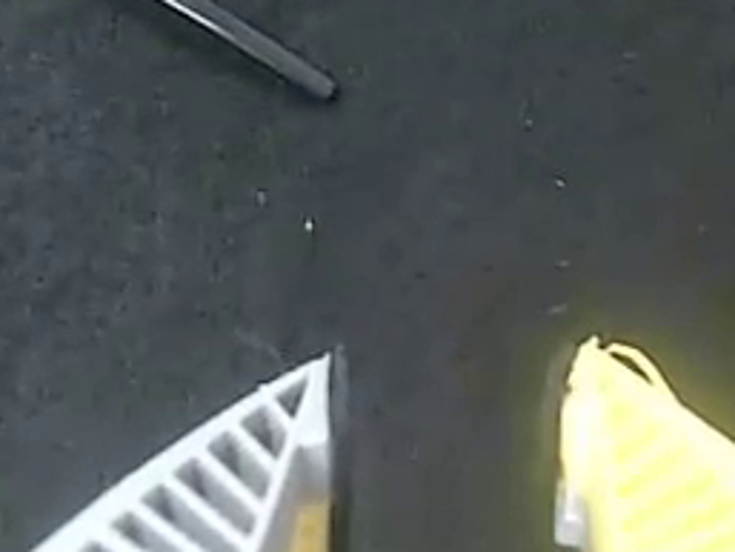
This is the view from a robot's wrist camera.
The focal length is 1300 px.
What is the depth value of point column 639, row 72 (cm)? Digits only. 23.4
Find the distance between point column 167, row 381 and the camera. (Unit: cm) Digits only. 20.8
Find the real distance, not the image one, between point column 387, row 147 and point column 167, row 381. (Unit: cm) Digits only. 5.5
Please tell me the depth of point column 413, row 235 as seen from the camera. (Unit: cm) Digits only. 21.9
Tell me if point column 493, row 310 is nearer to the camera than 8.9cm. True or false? false
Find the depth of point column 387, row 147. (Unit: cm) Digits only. 22.5
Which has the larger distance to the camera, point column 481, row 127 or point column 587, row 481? point column 481, row 127
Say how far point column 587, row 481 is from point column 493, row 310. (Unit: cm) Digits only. 11.0
